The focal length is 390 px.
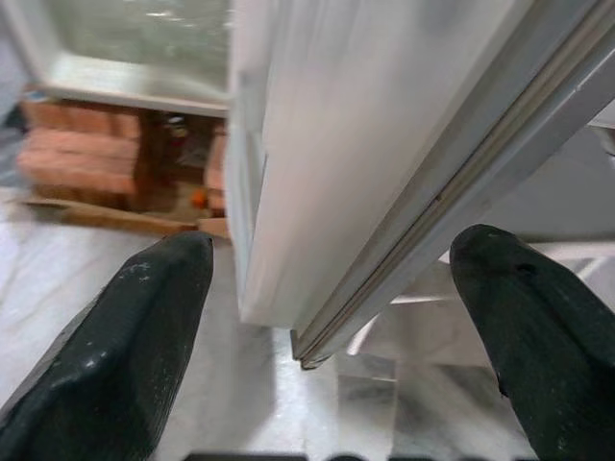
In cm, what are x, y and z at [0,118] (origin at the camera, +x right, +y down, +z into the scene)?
(-72.0, -25.7, 90.5)

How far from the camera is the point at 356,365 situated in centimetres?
76.6

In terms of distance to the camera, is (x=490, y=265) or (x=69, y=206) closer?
(x=490, y=265)

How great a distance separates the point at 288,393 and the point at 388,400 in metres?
0.197

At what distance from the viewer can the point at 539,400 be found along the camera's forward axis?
69 mm

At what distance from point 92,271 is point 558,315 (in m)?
0.844

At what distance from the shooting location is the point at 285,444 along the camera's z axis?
66.6 centimetres

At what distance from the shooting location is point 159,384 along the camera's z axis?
0.068m

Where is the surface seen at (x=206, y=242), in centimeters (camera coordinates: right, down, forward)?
(-2.5, 0.3, 9.4)

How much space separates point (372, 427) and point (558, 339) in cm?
74.1

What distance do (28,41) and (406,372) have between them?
2.914 feet

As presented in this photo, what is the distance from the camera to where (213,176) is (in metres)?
0.725

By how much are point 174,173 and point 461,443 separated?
2.691 feet

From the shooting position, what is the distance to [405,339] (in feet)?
2.691

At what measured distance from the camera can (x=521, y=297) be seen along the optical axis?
0.233 ft

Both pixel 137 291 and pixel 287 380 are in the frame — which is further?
pixel 287 380

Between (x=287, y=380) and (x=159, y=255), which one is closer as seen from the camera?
(x=159, y=255)

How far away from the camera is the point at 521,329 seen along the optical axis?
0.235ft

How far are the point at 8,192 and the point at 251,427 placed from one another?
68.9 centimetres

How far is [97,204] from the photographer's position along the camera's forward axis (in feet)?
2.638

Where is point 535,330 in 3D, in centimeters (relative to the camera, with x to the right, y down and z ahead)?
(4.0, 1.8, 6.8)
